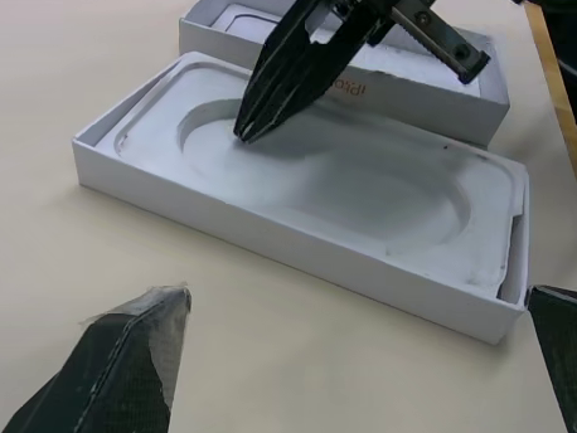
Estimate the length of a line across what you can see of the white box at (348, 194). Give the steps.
Physical span ≈ 17.4 cm
Edges: (114, 107), (527, 262)
Span in pixels = sqrt((527 - 114)^2 + (262 - 107)^2) = 441 px
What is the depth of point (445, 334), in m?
0.170
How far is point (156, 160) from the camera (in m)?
0.192
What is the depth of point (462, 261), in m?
0.183
